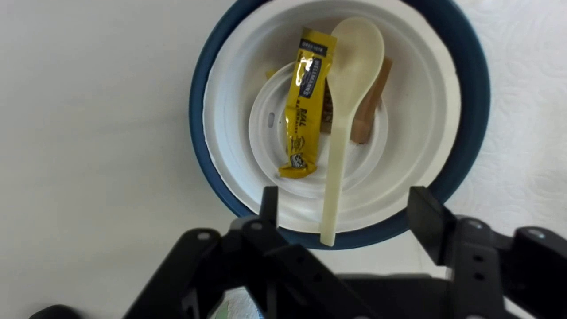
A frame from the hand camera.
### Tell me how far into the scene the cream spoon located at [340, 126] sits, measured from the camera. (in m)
About 0.199 metres from the camera.

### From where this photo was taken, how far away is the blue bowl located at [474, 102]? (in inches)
Estimated at 7.4 inches.

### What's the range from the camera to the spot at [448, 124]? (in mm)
Estimated at 196 millimetres.

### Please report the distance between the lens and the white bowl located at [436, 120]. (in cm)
Depth: 20.2 centimetres.

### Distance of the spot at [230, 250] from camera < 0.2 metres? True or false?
True.

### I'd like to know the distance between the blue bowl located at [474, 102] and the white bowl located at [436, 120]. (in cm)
That's roughly 2.2 centimetres.

